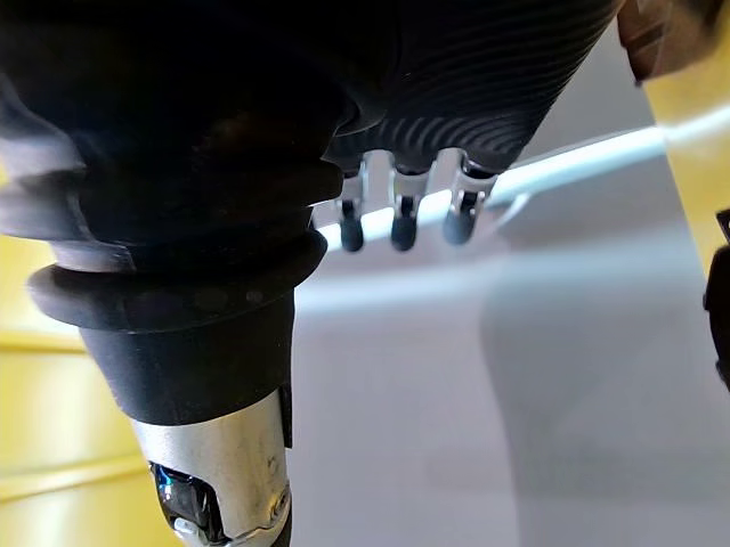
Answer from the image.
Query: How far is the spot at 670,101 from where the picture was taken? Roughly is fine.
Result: About 14cm.
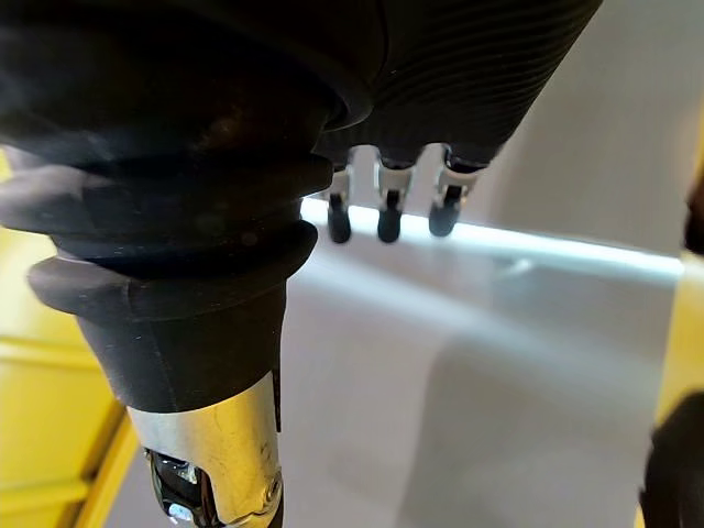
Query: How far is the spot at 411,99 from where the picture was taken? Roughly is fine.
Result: About 9cm.
